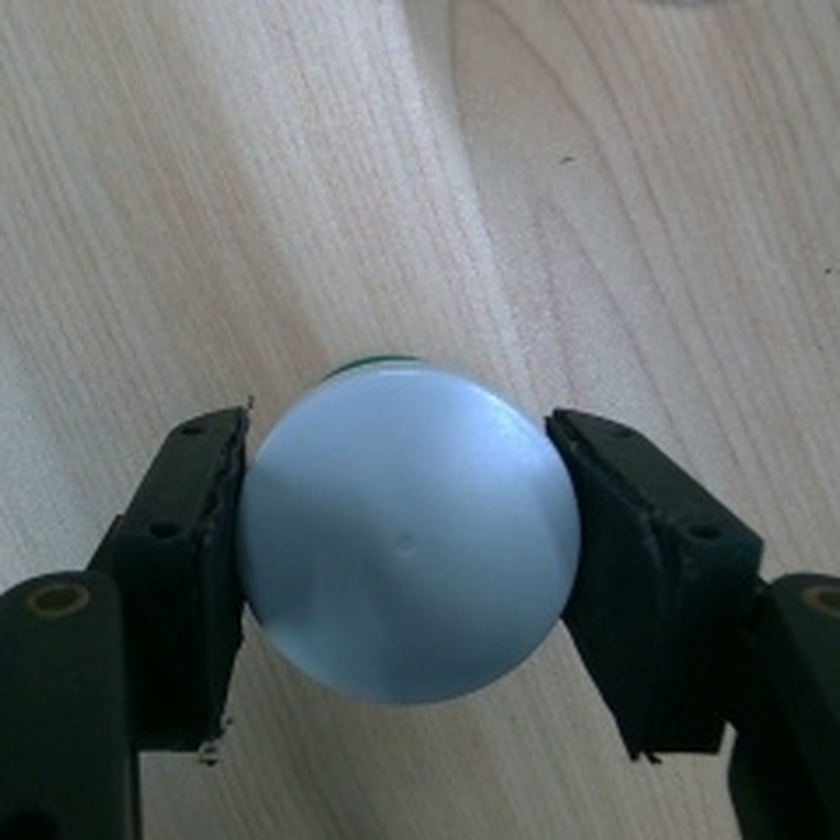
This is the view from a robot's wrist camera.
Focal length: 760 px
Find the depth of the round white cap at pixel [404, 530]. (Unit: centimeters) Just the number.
8.1
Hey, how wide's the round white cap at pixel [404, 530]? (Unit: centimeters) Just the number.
3.7
